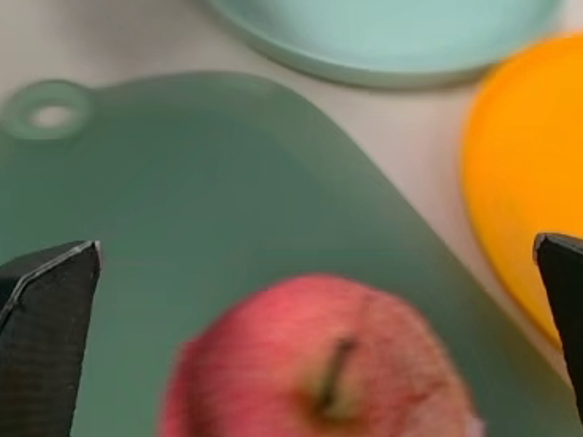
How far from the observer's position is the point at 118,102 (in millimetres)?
270

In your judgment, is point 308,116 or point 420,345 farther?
point 308,116

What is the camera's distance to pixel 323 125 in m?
0.28

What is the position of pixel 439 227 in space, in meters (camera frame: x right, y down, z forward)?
(0.058, 0.003, 0.251)

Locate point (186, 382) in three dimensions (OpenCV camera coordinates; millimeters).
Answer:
(-25, 39, 150)

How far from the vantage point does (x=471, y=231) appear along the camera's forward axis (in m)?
0.25

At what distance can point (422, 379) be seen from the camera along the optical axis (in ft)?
0.47

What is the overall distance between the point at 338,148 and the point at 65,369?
0.20 m

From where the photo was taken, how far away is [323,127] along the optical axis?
0.904ft

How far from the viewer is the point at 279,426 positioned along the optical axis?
134mm

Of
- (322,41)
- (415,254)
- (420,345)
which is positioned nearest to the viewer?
(420,345)

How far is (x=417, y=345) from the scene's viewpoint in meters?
0.15

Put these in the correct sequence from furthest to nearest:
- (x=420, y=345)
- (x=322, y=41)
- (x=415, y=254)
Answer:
1. (x=322, y=41)
2. (x=415, y=254)
3. (x=420, y=345)

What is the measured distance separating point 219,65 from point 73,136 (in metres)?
0.08

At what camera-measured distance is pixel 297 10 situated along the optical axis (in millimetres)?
318

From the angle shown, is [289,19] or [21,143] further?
[289,19]

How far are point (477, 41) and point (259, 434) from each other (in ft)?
0.80

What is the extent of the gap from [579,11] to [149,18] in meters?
0.23

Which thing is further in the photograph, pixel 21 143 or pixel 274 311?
pixel 21 143

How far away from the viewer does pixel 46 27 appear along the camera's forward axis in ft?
0.96

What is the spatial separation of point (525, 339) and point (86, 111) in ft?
0.65

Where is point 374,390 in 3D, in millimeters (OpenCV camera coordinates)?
(18, 38, 141)

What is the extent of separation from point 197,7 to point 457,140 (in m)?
0.14
